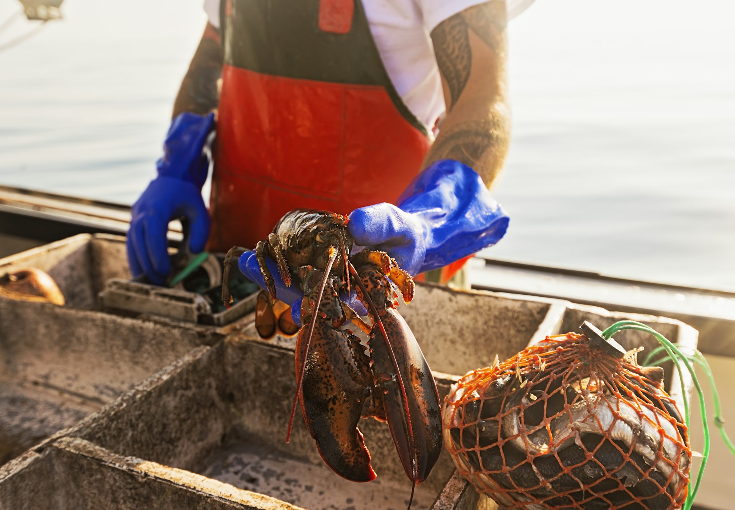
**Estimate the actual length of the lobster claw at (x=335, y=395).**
17.7 cm

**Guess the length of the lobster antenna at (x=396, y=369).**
25.0 cm

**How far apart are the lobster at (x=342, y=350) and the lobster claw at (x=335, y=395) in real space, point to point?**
4.4 cm

